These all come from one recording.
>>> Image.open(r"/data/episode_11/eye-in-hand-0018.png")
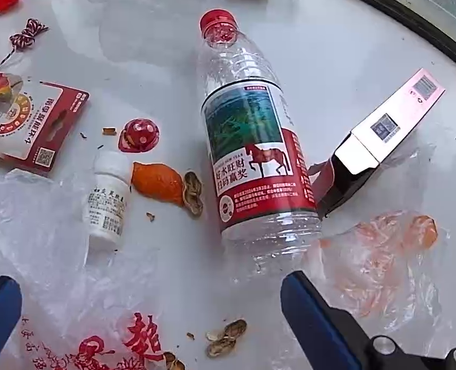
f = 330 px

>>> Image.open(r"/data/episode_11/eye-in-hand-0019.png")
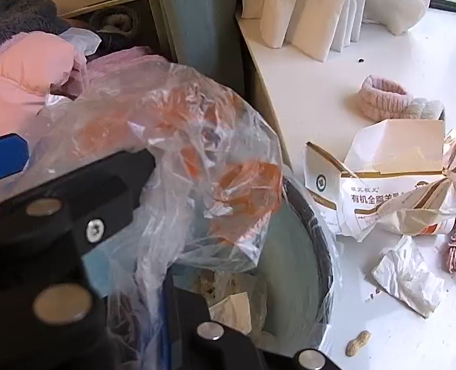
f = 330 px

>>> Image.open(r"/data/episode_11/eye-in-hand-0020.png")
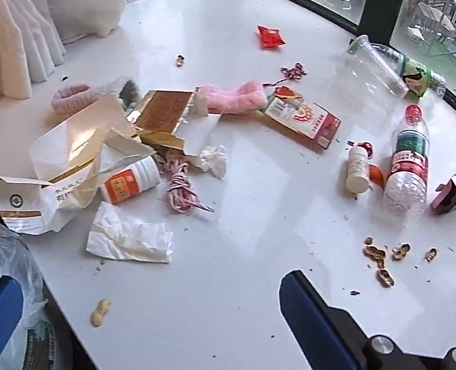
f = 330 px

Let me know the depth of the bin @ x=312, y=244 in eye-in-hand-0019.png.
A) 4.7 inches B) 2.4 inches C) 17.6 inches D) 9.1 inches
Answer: D)
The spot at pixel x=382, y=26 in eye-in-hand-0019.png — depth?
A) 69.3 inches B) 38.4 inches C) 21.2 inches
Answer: C)
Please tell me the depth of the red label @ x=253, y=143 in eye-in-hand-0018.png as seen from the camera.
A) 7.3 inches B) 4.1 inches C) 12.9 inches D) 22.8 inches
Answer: A)
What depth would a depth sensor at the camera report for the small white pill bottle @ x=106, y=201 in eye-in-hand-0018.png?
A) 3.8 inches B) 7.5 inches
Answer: B)
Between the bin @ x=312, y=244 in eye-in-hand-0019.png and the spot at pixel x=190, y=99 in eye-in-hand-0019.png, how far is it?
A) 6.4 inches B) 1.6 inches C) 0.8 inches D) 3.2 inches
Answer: A)
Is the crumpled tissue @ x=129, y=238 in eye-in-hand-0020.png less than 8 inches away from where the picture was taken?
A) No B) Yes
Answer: A)
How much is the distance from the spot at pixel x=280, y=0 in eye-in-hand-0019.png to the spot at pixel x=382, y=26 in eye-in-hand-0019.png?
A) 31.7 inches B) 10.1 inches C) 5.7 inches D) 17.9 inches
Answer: B)
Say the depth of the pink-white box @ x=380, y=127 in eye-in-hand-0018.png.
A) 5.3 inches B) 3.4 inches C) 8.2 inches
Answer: C)
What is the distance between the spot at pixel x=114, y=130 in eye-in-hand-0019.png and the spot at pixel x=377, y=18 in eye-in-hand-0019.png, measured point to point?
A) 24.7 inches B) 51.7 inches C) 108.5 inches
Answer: A)
